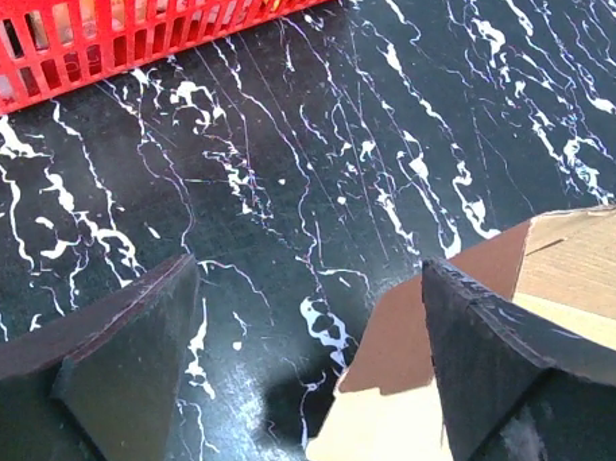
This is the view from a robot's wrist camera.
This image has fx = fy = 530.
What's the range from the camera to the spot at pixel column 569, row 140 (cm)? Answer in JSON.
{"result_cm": 50.3}
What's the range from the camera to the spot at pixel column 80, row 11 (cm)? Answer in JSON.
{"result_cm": 28.6}
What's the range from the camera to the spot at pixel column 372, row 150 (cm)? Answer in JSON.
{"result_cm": 43.4}
